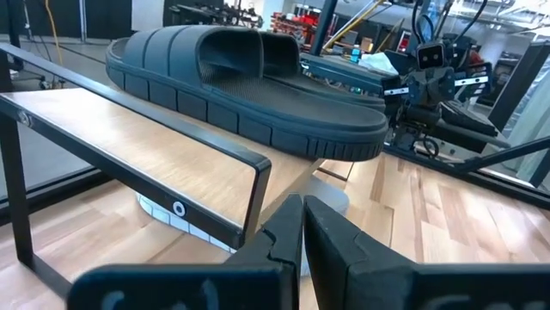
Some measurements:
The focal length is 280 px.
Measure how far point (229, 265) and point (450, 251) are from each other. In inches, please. approximately 17.6in
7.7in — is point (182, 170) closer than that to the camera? yes
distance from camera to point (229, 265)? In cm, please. approximately 3.5cm
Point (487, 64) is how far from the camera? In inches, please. approximately 18.8in
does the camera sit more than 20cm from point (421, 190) yes
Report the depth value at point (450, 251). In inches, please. approximately 15.3in
